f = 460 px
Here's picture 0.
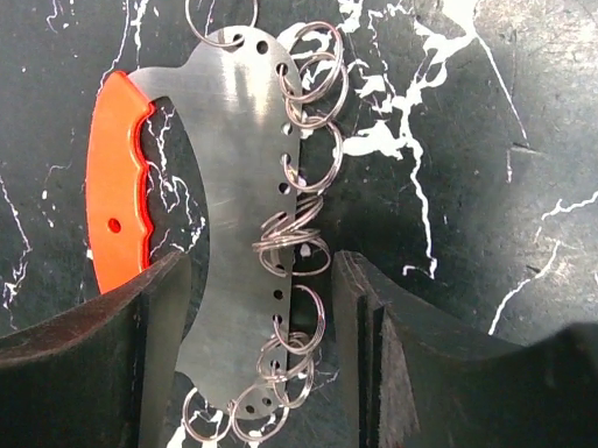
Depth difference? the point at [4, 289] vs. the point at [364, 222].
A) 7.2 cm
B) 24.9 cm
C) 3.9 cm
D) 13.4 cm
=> A) 7.2 cm
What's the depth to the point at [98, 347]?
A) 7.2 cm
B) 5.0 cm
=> A) 7.2 cm
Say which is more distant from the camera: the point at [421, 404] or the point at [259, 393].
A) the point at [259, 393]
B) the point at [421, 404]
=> A) the point at [259, 393]
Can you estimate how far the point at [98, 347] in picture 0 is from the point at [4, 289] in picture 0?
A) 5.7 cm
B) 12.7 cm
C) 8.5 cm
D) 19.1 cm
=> D) 19.1 cm
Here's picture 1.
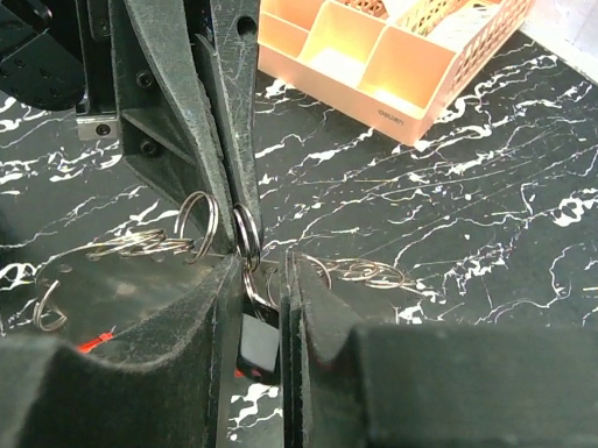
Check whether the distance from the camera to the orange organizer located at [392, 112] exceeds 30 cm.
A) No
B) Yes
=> B) Yes
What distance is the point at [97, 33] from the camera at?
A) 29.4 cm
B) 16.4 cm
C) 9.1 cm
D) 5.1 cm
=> B) 16.4 cm
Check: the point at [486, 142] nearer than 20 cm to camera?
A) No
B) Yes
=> A) No
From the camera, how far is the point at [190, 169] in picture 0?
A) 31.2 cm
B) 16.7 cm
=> B) 16.7 cm
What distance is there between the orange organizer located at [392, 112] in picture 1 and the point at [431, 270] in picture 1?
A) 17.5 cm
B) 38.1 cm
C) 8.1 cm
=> A) 17.5 cm
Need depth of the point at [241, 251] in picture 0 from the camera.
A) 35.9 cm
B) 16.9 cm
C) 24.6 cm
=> B) 16.9 cm
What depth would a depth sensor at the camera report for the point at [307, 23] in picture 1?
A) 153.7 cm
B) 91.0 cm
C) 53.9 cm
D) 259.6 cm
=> C) 53.9 cm
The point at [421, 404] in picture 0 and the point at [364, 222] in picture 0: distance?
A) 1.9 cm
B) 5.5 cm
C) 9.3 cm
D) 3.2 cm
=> C) 9.3 cm
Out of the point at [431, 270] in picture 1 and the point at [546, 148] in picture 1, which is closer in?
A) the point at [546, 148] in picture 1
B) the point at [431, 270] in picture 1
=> B) the point at [431, 270] in picture 1
